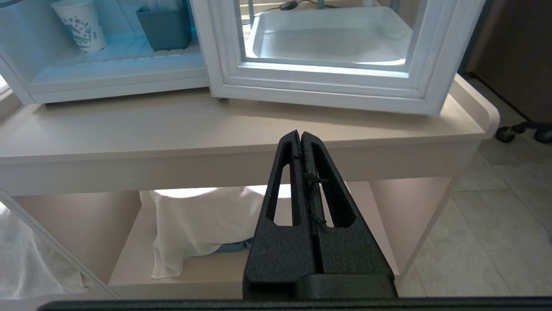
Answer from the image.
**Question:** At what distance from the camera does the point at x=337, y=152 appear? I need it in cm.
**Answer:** Around 44.1 cm

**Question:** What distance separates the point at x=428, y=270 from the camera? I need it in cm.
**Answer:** Around 116.9 cm

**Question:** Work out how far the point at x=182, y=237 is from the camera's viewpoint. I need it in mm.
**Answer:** Around 762 mm

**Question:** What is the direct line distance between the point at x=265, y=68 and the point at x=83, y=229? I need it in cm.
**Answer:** Around 62.0 cm

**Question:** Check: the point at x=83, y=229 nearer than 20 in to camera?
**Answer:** Nope

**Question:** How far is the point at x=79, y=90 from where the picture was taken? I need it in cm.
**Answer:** Around 51.2 cm

